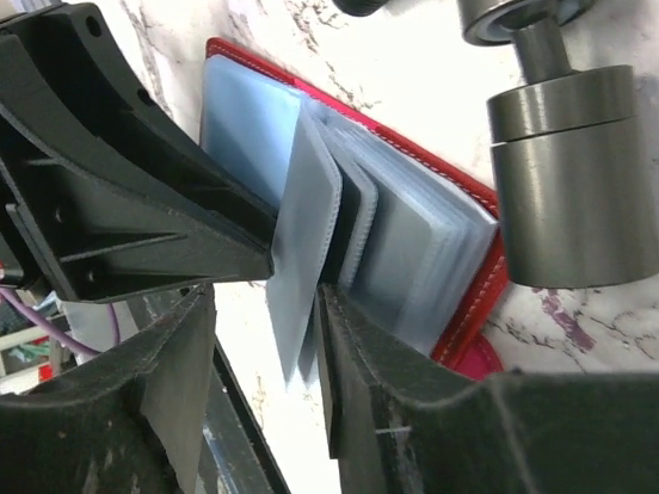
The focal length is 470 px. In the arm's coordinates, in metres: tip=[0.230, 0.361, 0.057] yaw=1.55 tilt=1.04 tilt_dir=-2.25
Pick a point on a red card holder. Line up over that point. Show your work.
Red card holder: pixel (463, 351)
Spot straight below the gripper: (300, 282)
Error right in the image ≈ 0.047 m
Error up in the image ≈ -0.013 m
Image right, in the arm's axes = (cos(yaw), sin(yaw)) = (cos(1.55), sin(1.55)) = (0.021, 1.000)
Image up, in the arm's axes = (-sin(yaw), cos(yaw)) = (-1.000, 0.021)
Move = error right * image right + error up * image up = 0.047 * (0.021, 1.000) + (-0.013) * (-1.000, 0.021) = (0.014, 0.047) m
Goal = tip + move = (0.230, 0.361) + (0.014, 0.047) = (0.244, 0.408) m
Length of the move = sqrt(0.014^2 + 0.047^2) = 0.049 m
Lined up before the move (within 0.02 m)? 0.049 >= 0.02, so no
